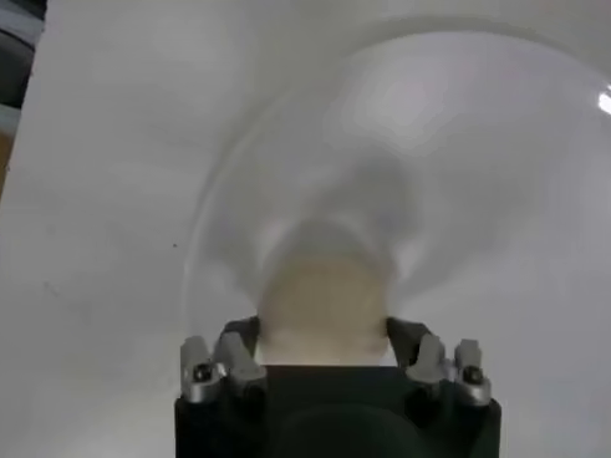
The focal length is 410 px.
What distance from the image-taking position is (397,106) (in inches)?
9.50

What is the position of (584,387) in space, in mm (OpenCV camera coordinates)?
(173, 98, 250)

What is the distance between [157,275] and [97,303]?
40 mm

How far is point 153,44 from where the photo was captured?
0.246 m

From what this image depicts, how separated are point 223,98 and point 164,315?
13.6 centimetres

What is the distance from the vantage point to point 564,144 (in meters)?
0.244

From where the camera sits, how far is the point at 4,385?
0.245 metres

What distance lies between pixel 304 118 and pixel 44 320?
19.8cm

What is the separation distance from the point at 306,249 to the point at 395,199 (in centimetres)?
6.1

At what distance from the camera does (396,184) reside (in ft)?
0.805

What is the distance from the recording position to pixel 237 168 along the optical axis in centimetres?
24.0

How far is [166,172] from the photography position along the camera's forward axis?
24.6 cm

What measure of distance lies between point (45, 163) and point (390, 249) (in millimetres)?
215

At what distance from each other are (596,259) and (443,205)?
101 millimetres

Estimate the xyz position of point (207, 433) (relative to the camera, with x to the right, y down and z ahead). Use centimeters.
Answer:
(-3.1, 6.4, 12.6)

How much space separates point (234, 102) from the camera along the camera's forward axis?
0.810 feet

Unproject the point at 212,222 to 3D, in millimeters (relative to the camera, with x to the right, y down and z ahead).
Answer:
(-55, -4, 240)

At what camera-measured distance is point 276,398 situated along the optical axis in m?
0.145
